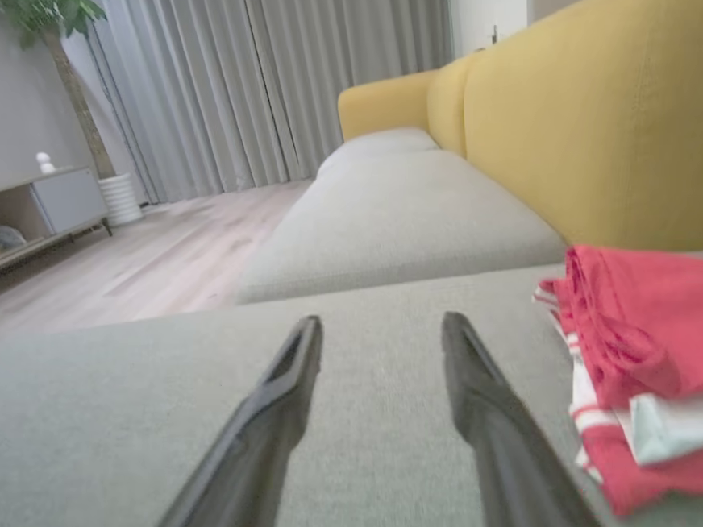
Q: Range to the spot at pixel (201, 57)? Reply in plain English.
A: The scene depth at the spot at pixel (201, 57) is 3.52 m.
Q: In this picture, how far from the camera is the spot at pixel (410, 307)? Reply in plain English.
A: From the look of it, the spot at pixel (410, 307) is 0.38 m from the camera.
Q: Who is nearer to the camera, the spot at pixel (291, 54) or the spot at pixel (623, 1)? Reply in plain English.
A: Measured from the camera, the closer of the spot at pixel (291, 54) and the spot at pixel (623, 1) is the spot at pixel (623, 1).
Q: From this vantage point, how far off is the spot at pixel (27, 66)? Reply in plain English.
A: The depth of the spot at pixel (27, 66) is 2.90 m.
